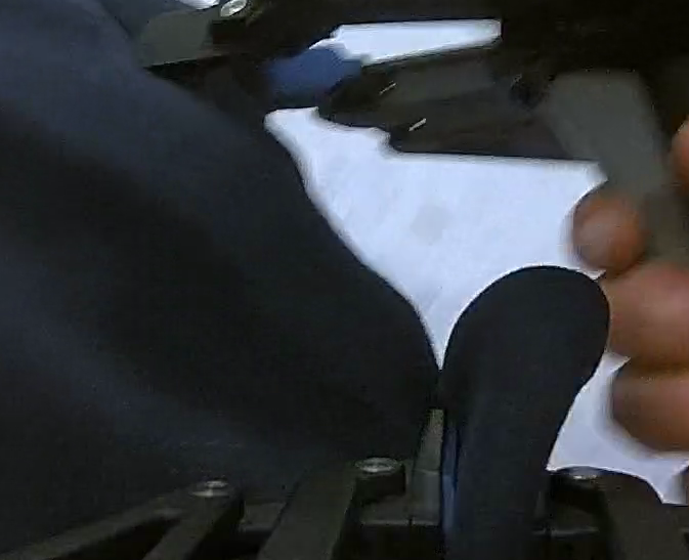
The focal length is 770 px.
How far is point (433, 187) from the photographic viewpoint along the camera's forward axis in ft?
1.650

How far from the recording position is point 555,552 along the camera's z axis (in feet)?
0.309

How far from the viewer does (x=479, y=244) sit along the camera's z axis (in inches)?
17.52

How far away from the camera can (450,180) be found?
1.722 ft

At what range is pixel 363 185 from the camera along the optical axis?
0.460 metres
